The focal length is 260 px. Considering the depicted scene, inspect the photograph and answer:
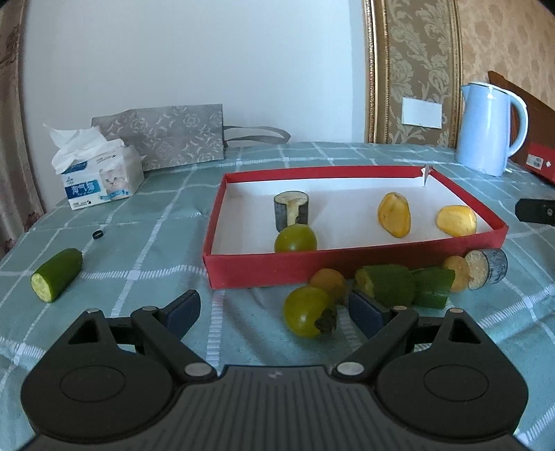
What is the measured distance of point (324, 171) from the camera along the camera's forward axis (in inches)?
14.00

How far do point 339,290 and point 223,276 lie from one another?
87mm

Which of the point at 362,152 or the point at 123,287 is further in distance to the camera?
the point at 362,152

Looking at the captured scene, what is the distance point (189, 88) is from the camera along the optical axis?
26.92 inches

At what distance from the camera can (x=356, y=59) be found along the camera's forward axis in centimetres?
66.7

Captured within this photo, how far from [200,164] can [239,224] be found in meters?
0.271

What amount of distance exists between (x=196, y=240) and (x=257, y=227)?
6.7cm

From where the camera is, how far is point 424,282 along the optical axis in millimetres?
164

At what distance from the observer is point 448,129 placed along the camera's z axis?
2.413 ft

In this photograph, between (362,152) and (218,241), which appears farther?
(362,152)

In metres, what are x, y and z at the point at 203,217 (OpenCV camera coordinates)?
(-0.088, -0.017, 0.307)

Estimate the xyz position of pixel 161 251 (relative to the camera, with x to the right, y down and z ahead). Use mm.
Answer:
(-118, 21, 249)

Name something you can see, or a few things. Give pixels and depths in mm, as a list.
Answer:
- green round fruit (306, 317): 140 mm
- orange fruit (327, 280): 174 mm
- tissue pack (101, 177): 346 mm
- red box (347, 262): 189 mm
- checked green tablecloth (146, 222): 304 mm
- dark-skinned cut cylinder (486, 267): 165 mm

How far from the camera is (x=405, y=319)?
85 millimetres

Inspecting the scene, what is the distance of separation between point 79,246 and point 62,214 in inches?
6.42

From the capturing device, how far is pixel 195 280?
21.1 centimetres

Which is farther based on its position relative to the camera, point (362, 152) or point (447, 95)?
point (447, 95)

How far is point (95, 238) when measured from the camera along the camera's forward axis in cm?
27.2
